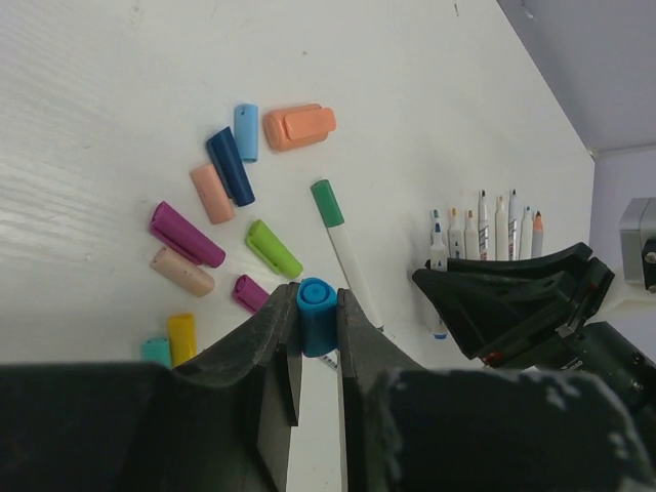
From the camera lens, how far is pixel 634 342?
72.2cm

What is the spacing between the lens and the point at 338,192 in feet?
0.921

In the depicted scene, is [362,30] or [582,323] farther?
[362,30]

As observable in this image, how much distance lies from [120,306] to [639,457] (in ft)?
0.633

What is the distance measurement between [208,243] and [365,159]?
5.77 inches

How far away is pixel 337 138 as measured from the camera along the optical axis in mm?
279

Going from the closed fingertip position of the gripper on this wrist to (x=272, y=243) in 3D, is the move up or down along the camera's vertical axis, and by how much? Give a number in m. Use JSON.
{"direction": "up", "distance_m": 0.020}

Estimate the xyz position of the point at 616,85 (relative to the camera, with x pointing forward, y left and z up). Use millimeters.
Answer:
(632, -453, 262)

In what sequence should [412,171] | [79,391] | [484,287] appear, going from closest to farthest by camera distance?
1. [79,391]
2. [484,287]
3. [412,171]

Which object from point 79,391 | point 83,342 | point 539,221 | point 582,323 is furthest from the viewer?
point 539,221

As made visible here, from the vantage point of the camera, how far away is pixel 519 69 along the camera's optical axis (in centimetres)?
51.2

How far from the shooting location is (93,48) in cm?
17.2

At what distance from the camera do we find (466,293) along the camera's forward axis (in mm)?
299

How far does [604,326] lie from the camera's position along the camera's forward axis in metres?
0.264

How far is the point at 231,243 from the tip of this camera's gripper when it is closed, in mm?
90

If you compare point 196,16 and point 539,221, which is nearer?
point 196,16

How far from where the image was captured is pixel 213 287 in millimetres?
203

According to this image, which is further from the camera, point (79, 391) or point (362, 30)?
point (362, 30)

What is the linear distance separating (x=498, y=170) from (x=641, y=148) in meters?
0.542

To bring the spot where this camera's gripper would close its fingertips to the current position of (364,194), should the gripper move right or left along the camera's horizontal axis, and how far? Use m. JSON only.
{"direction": "right", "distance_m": 0.028}

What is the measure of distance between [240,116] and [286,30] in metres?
0.073

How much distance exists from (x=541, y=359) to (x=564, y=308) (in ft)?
0.141

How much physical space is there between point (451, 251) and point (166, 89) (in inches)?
11.32

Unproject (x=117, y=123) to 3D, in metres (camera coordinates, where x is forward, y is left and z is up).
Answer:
(0.179, 0.097, 0.057)

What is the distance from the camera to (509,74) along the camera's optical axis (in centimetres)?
49.1

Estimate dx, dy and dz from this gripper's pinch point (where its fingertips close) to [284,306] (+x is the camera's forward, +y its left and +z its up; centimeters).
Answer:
(-3.3, 0.9, 0.0)

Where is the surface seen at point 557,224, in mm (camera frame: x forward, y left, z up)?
(627, -354, 39)
